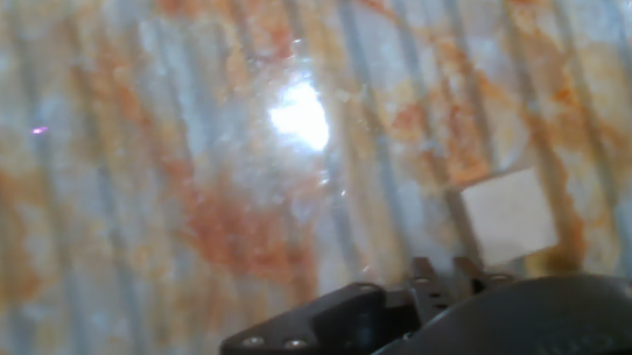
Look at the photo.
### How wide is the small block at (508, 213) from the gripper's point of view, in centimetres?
Somewhere near 5.8 cm.

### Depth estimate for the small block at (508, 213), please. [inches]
The small block at (508, 213) sits about 15.1 in away.

